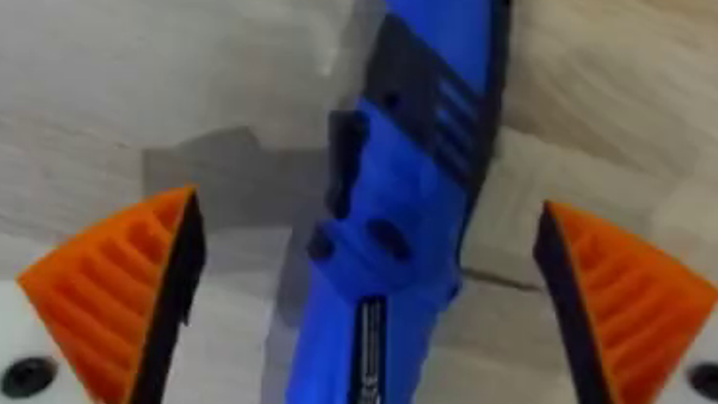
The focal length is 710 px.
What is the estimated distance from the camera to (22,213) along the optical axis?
257 mm

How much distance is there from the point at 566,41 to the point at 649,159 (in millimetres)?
59

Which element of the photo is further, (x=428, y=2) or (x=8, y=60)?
(x=8, y=60)

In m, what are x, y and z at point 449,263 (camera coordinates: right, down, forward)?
(0.031, 0.021, 0.243)

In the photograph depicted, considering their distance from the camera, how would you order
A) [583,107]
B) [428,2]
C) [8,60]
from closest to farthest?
[428,2], [8,60], [583,107]

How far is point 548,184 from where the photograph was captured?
10.88 inches

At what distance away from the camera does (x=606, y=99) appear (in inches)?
10.61

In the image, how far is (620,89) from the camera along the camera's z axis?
269 millimetres

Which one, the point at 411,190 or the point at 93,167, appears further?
the point at 93,167

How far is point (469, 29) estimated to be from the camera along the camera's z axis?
22.2cm

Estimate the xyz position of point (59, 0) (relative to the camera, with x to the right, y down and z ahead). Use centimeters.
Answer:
(-10.1, -6.8, 23.8)

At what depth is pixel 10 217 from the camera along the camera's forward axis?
257 mm

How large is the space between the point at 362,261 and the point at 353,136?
0.137 ft

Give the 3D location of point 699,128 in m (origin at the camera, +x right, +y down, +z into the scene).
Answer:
(0.134, -0.029, 0.277)

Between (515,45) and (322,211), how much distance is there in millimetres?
95

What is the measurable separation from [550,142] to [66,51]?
179 mm

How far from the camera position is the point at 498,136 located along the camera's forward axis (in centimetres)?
26.9

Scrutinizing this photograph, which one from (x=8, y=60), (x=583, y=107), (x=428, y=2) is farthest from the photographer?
(x=583, y=107)

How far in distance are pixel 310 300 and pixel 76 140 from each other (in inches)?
3.97

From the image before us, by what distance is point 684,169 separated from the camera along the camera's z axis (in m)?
0.281

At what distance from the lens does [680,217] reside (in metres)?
0.287

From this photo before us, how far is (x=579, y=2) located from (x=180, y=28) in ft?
0.471

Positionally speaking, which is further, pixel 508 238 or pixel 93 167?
pixel 508 238
